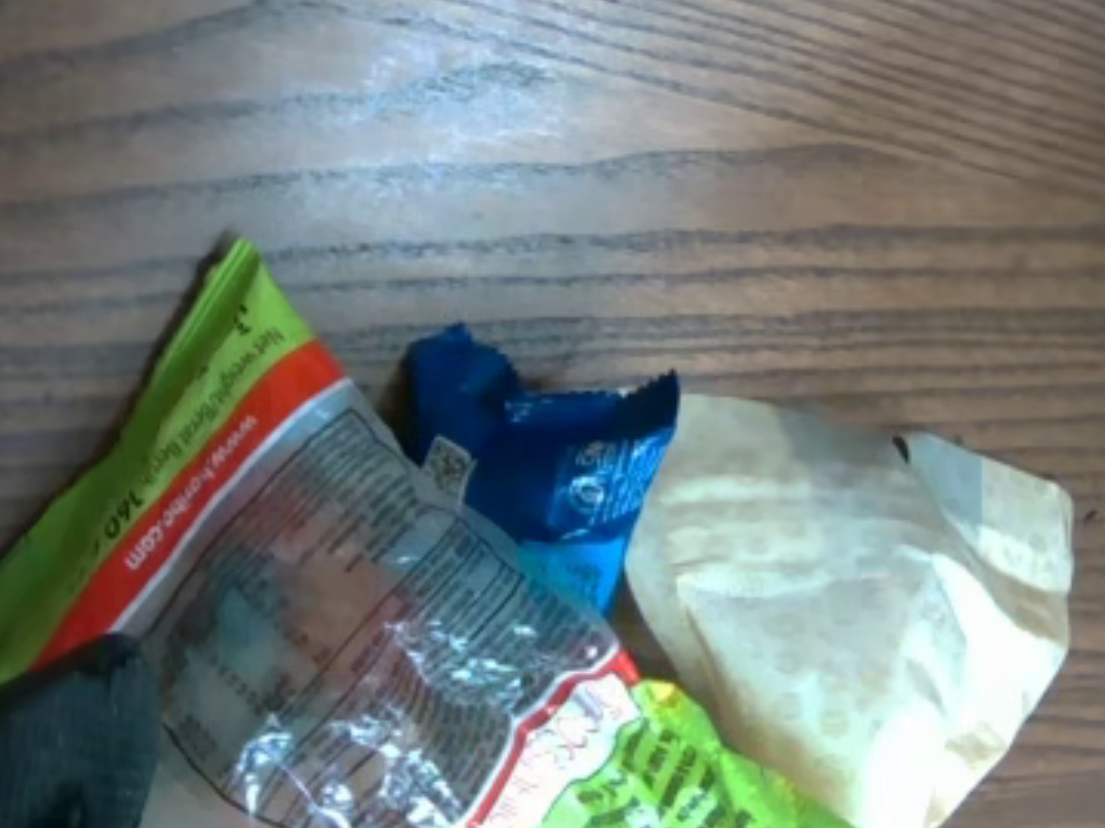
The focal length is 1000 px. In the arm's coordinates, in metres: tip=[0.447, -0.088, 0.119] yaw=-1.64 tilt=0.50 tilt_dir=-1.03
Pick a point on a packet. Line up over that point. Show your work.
Packet: pixel (423, 740)
Spot straight below the gripper: (443, 433)
Offset right in the picture ~ -0.011 m
Offset up in the picture ~ -0.043 m
Picture right, in the arm's axes = (cos(yaw), sin(yaw)) = (cos(-1.64), sin(-1.64)) = (-0.069, -0.998)
Picture up, in the arm's axes = (-sin(yaw), cos(yaw)) = (0.998, -0.069)
Move = offset right * picture right + offset up * picture up = -0.011 * (-0.069, -0.998) + (-0.043) * (0.998, -0.069) = (-0.042, 0.014) m
Target = tip + move = (0.447, -0.088) + (-0.042, 0.014) = (0.405, -0.074) m
Distance to move = sqrt((-0.042)**2 + 0.014**2) = 0.044 m
Already lined up (within 0.02 m)? 0.044 >= 0.02, so no
